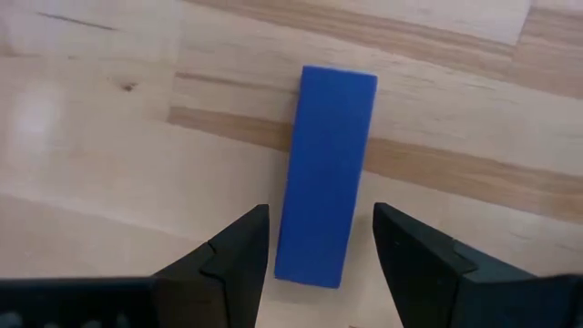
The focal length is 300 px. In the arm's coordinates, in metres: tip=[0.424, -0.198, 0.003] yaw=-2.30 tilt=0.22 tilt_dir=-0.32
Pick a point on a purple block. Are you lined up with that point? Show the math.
Purple block: pixel (325, 176)
Going straight down, the gripper lands at: (326, 215)
Gap right in the image: about 0.000 m
Gap up in the image: about 0.016 m
Image right, in the arm's axes = (cos(yaw), sin(yaw)) = (cos(-2.30), sin(-2.30)) = (-0.666, -0.746)
Image up, in the arm's axes = (-sin(yaw), cos(yaw)) = (0.746, -0.666)
Move = gap right * image right + gap up * image up = 0.000 * (-0.666, -0.746) + 0.016 * (0.746, -0.666) = (0.012, -0.011) m
New position = tip + move = (0.424, -0.198) + (0.012, -0.011) = (0.436, -0.209) m
Length of the move = sqrt(0.012^2 + (-0.011)^2) = 0.016 m
Lined up (within 0.02 m)? 0.016 < 0.02, so yes
